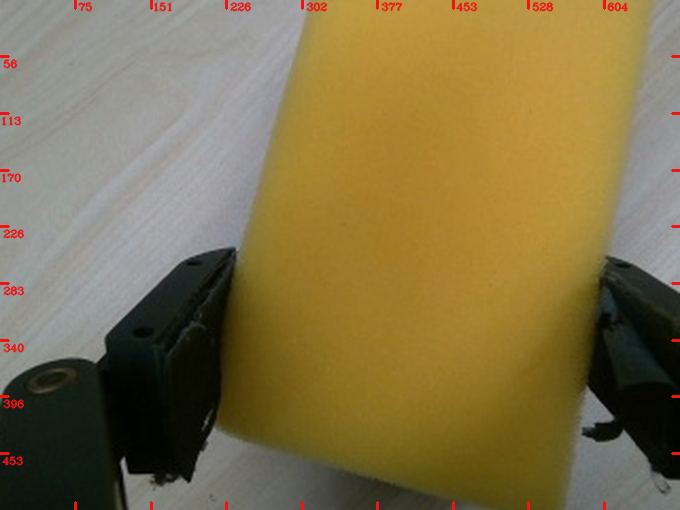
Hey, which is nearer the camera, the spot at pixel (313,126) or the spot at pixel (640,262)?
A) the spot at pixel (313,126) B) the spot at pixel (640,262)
A)
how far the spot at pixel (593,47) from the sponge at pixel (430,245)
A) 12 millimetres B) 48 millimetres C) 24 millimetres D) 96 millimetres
B)
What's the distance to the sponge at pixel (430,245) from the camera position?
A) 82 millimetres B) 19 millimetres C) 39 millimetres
A)
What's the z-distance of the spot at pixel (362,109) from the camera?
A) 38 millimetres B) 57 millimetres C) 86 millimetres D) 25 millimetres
C)
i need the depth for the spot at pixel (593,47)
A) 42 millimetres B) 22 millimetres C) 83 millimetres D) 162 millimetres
C)
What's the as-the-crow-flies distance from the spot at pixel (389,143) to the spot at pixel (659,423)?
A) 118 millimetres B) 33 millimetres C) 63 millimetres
C)
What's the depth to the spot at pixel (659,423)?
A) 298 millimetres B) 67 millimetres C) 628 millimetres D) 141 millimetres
B)
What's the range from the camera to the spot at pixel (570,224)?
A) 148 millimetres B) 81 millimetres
B)
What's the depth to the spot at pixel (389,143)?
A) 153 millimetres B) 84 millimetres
B)
